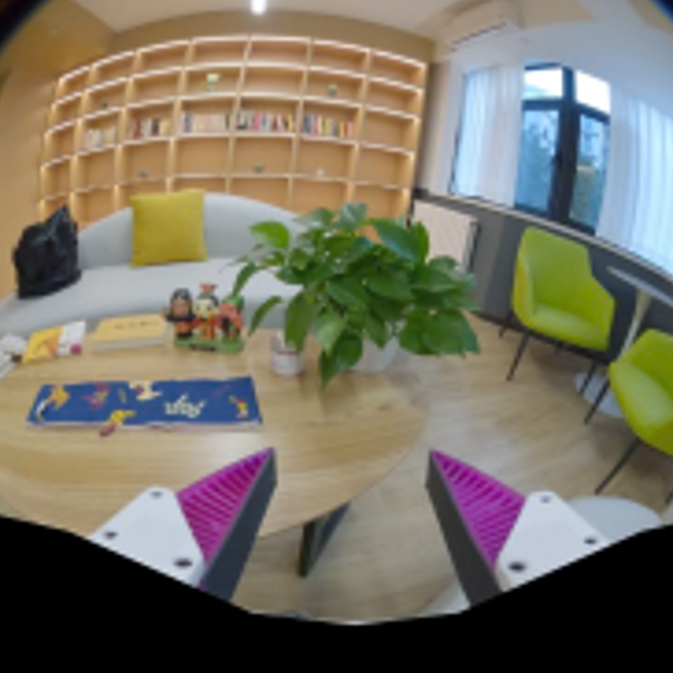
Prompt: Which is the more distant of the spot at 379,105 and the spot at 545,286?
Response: The spot at 379,105.

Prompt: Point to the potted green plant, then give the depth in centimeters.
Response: 356,290, 48.2 centimeters

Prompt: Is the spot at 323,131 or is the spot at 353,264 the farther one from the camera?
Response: The spot at 323,131.

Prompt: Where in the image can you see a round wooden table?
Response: 164,467

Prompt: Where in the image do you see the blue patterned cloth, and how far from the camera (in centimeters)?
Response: 146,401, 50.9 centimeters

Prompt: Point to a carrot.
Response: Not in view.

